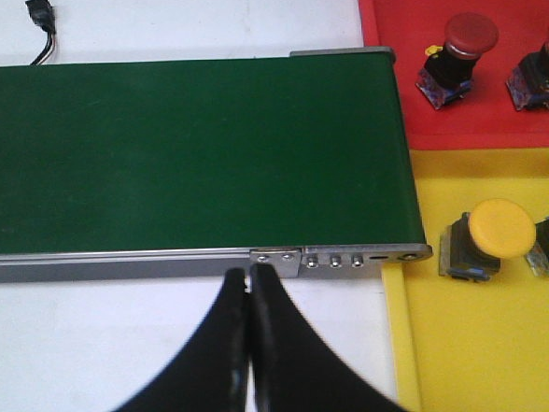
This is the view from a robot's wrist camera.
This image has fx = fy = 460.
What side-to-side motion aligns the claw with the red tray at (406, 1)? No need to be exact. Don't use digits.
Right by fifteen centimetres.
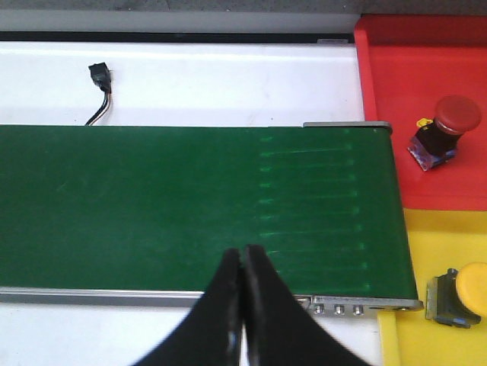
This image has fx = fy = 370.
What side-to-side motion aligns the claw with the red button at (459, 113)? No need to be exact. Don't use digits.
Right by nineteen centimetres.
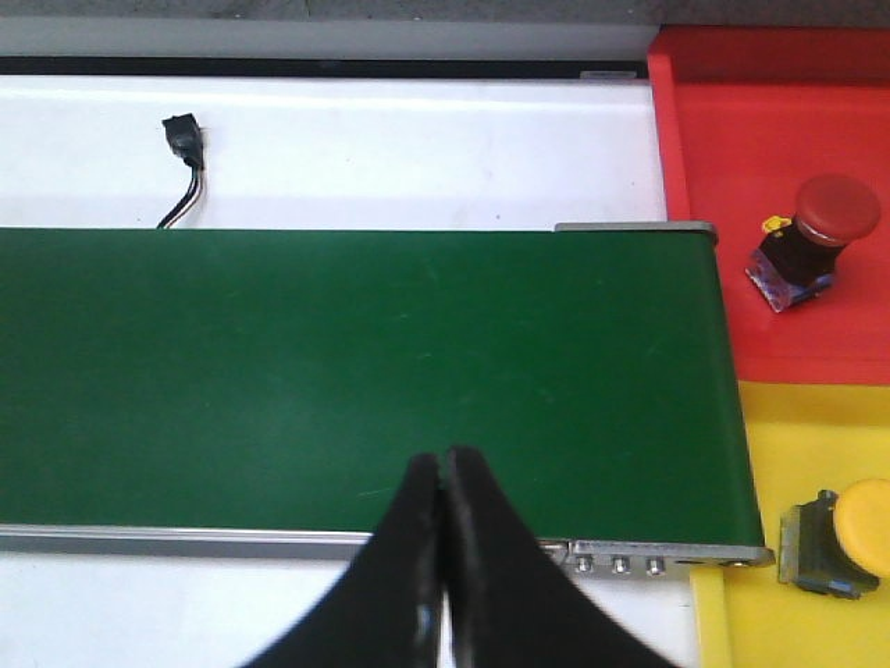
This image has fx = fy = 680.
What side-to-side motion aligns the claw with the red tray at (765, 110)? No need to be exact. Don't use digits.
Right by twenty-one centimetres.
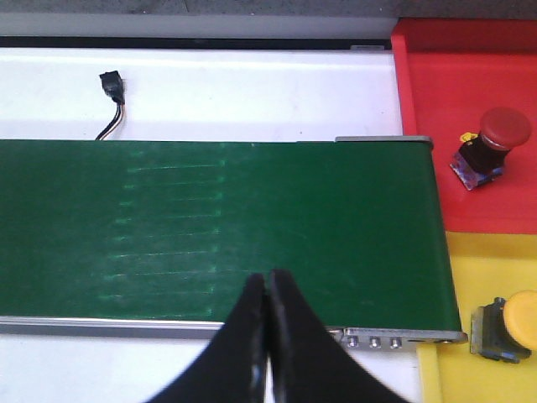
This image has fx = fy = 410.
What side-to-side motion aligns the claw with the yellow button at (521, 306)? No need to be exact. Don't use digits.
Right by sixteen centimetres.
